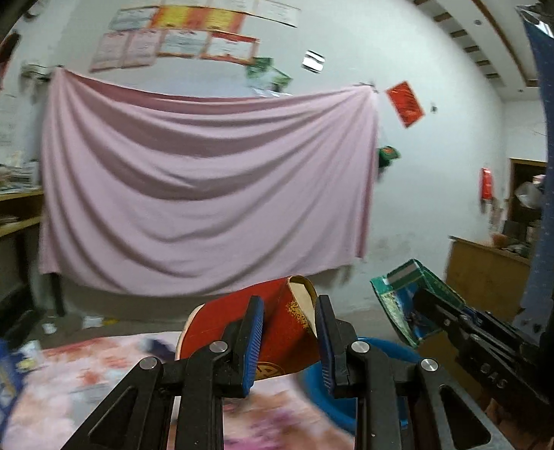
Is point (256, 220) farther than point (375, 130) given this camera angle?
No

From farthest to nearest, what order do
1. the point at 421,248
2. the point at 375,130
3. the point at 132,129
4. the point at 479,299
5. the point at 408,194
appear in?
the point at 421,248, the point at 408,194, the point at 375,130, the point at 132,129, the point at 479,299

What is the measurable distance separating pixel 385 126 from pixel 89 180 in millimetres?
1697

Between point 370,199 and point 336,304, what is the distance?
2.300ft

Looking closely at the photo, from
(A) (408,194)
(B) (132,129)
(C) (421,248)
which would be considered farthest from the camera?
(C) (421,248)

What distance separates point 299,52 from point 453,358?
1656 mm

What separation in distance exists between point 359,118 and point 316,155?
37.5 cm

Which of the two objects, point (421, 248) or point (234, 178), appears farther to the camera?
point (421, 248)

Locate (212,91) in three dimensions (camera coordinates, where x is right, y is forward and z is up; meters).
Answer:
(-0.321, 0.993, 0.662)

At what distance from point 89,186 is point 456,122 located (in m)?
2.801

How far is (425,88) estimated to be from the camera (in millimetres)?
1424

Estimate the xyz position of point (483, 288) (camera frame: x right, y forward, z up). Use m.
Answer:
(0.702, 0.543, -0.199)

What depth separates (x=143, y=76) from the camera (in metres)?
0.857

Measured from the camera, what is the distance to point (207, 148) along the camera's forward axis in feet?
3.283

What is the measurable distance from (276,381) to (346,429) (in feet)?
0.443

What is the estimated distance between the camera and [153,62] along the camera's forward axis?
85.8 cm

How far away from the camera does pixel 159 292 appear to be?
95.8cm

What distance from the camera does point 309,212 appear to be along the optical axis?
3.889ft

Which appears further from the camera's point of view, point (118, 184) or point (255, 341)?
point (118, 184)

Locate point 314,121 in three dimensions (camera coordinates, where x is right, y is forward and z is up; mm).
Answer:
(193, 1143, 549)

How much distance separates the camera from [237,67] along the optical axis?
39.52 inches

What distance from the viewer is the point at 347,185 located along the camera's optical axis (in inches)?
48.22

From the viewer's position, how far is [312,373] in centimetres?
35.6
